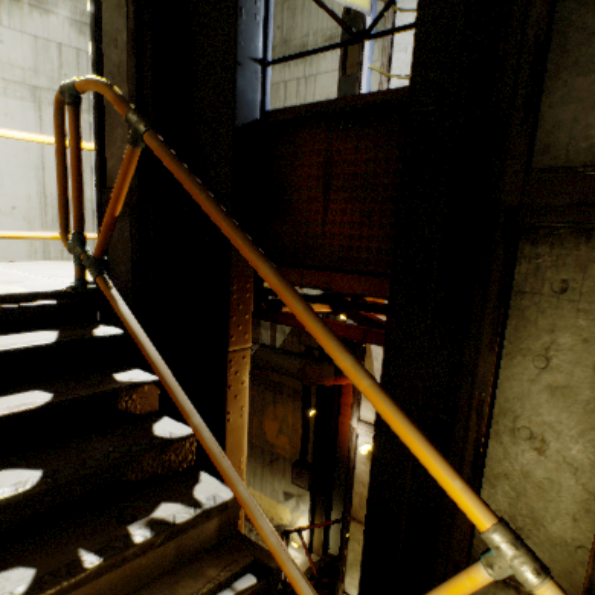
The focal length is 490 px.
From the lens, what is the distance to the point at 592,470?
181cm

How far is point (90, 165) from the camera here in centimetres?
971

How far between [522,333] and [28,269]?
437cm

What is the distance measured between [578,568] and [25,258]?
9.53m

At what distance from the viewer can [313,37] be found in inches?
415

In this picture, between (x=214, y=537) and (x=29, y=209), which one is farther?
(x=29, y=209)

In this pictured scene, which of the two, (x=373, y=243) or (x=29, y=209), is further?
(x=29, y=209)

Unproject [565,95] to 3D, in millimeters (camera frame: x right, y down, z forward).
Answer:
(913, -684, 1821)

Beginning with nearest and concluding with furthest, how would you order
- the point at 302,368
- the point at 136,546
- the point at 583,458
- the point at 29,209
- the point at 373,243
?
the point at 583,458
the point at 136,546
the point at 373,243
the point at 29,209
the point at 302,368

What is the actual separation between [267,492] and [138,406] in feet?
34.2

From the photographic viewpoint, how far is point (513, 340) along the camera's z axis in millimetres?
1963

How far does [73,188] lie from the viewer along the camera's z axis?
3.23m

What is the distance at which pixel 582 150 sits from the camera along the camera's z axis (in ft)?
5.89

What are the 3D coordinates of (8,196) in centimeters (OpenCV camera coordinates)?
(-520, -179, 858)

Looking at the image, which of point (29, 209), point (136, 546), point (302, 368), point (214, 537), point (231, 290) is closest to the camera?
point (136, 546)

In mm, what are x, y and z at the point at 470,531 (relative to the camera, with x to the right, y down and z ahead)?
(731, 1003, 2054)

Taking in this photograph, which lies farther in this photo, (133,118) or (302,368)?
(302,368)

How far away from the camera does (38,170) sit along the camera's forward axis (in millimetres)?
8949

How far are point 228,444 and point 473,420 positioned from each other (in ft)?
7.04

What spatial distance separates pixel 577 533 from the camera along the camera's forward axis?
185cm

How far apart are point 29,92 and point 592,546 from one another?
10.1 metres

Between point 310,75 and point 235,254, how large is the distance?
8.40m

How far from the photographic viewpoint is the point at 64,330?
3.17 m
